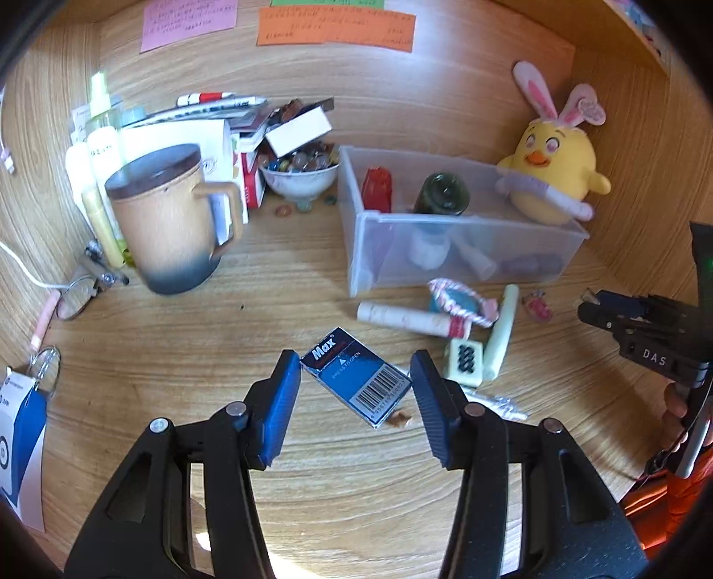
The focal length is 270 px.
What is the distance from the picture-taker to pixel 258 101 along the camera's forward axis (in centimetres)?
22.2

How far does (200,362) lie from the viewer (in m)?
0.171

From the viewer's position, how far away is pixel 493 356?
17.7 centimetres

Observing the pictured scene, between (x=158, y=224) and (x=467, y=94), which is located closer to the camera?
(x=158, y=224)

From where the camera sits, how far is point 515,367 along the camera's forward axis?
186 mm

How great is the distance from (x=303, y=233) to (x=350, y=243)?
0.278 feet

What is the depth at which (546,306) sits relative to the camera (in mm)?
229

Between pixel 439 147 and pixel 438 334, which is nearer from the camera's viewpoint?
pixel 438 334

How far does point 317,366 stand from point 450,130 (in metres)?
0.412

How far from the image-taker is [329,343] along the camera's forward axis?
0.126 m

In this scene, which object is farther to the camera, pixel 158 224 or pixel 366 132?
pixel 366 132

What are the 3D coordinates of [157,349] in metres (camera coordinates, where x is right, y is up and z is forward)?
(-0.157, -0.048, 0.171)

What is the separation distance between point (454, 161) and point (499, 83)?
0.199m

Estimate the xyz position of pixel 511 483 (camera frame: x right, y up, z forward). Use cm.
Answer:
(10.0, -12.6, 12.1)

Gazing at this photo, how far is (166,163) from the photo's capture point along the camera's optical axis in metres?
0.150

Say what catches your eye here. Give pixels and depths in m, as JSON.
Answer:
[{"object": "lidded brown mug", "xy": [165, 223], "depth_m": 0.163}]

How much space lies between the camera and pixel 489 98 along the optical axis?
0.323 m

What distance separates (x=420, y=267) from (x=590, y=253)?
357mm
